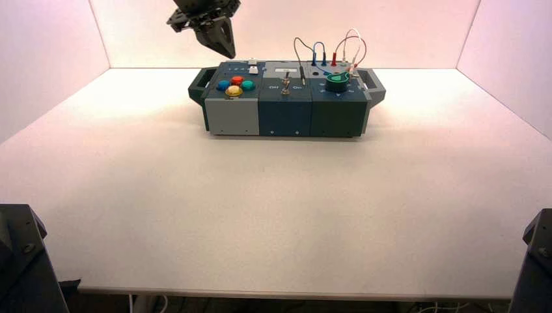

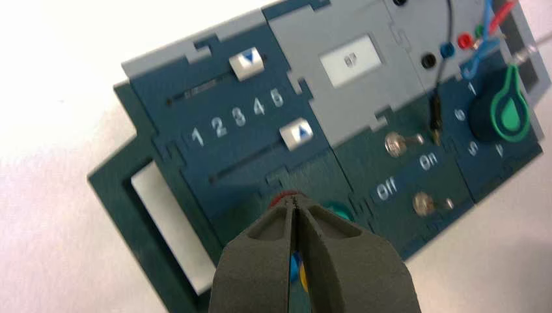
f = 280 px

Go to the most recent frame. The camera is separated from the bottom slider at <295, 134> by 8 in.
